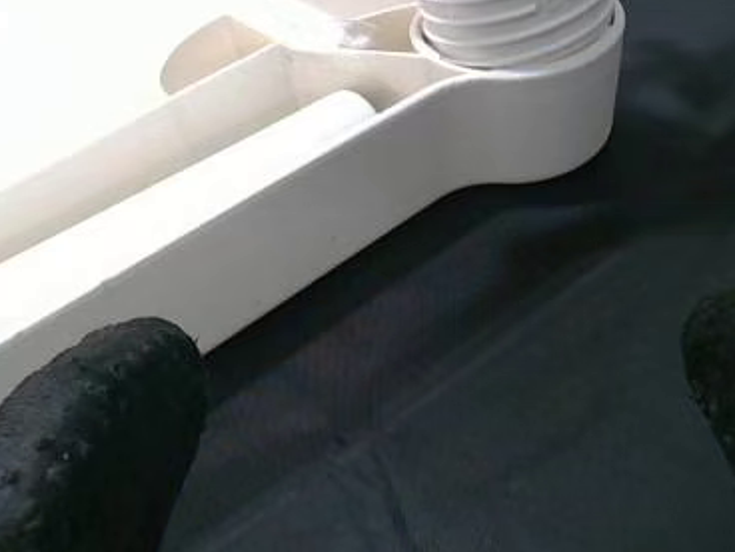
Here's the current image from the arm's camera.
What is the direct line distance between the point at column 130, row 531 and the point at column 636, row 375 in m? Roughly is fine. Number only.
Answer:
0.14
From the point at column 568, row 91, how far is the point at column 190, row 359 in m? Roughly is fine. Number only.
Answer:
0.14
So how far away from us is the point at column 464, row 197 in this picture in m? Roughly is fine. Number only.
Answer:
0.24
